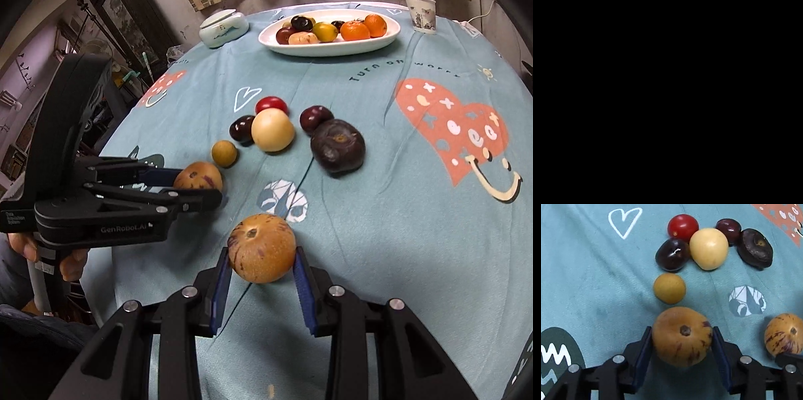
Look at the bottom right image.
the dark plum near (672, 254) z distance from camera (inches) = 5
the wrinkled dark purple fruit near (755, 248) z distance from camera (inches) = 6
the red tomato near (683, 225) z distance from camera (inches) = 6
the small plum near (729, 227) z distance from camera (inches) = 6
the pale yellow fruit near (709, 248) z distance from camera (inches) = 5
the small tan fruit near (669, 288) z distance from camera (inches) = 5
